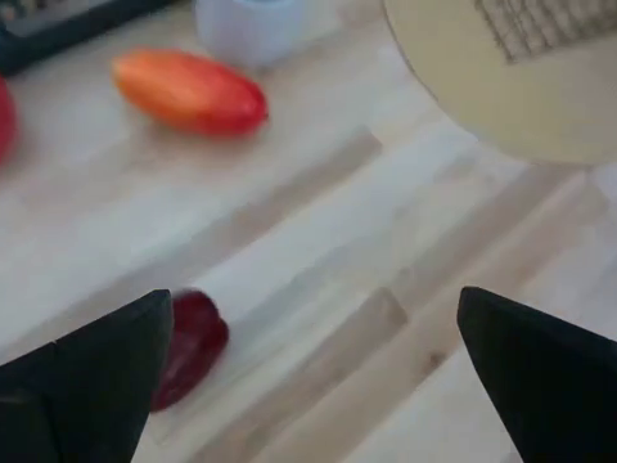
Question: Which object, the dark red fruit at (190, 340) or pixel (528, 281), has more distance to the camera?
Options: pixel (528, 281) | the dark red fruit at (190, 340)
Answer: pixel (528, 281)

Question: I'd like the distance from the camera to pixel (28, 129).
Options: 4.0 centimetres | 15.9 centimetres | 7.9 centimetres | 31.7 centimetres
Answer: 31.7 centimetres

Question: Tell me the distance from the camera to pixel (409, 439).
Options: 11.5 centimetres | 56.3 centimetres | 19.5 centimetres | 33.2 centimetres
Answer: 33.2 centimetres

Question: Can you estimate how far the dark red fruit at (190, 340) is from pixel (28, 129)?
Options: 22.0 centimetres | 38.6 centimetres | 67.5 centimetres | 118.3 centimetres
Answer: 22.0 centimetres

Question: How far into the scene is pixel (539, 282), counting from the camera?
Options: 20.5 centimetres | 40.4 centimetres
Answer: 40.4 centimetres

